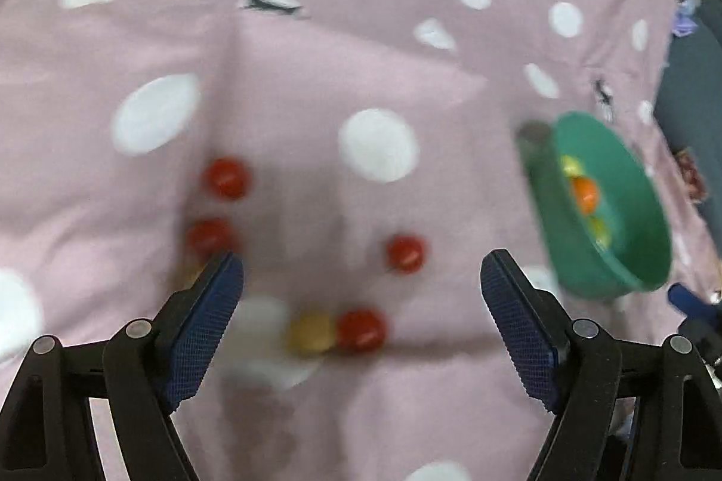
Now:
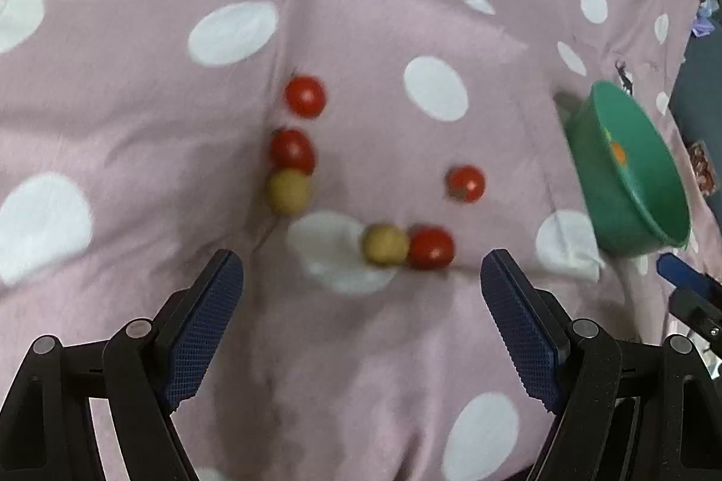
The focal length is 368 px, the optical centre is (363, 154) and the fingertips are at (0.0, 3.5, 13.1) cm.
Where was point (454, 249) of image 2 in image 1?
[389, 330]
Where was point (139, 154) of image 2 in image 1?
[74, 250]
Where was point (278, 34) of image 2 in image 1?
[202, 109]
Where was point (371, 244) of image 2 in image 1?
[295, 337]
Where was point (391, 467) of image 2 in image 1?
out of view
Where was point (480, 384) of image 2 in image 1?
[421, 457]
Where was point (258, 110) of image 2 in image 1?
[180, 197]
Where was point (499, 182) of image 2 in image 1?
[447, 244]
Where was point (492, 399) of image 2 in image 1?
[436, 469]
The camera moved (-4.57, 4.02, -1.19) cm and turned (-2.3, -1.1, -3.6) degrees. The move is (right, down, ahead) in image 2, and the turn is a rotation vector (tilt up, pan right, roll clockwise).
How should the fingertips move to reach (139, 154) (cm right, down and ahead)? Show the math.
In image 1: (74, 250)
Lens distortion: too large to triangulate
Depth by eye ≈ 18.0 cm
Right of the camera ≈ -12.6 cm
Down from the camera ≈ 0.0 cm
Offset = (right, down, depth) - fingertips = (-12.6, 0.0, 18.0) - (0.0, 3.5, 13.1) = (-12.6, -3.5, 4.9) cm
Between the fingers? no
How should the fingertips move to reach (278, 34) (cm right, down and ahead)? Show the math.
In image 1: (202, 109)
Lens distortion: too large to triangulate
Depth by eye ≈ 23.9 cm
Right of the camera ≈ -5.8 cm
Down from the camera ≈ -8.3 cm
Offset = (right, down, depth) - fingertips = (-5.8, -8.3, 23.9) - (0.0, 3.5, 13.1) = (-5.8, -11.8, 10.8) cm
Between the fingers? no
